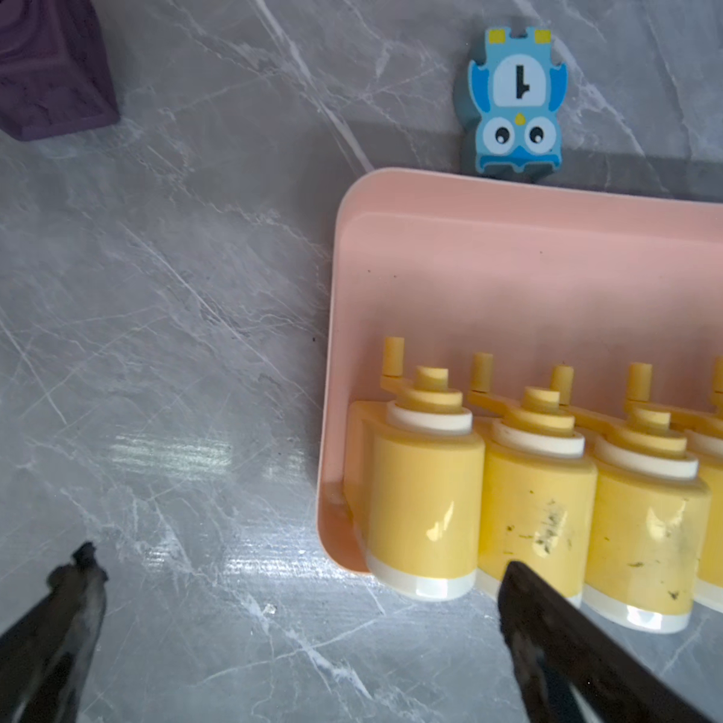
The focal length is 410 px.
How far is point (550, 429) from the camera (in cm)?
16.4
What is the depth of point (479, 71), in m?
0.210
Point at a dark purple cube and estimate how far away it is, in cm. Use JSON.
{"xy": [18, 61], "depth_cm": 16.6}
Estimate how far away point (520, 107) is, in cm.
21.3
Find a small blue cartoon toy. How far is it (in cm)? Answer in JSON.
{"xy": [508, 86], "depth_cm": 21.2}
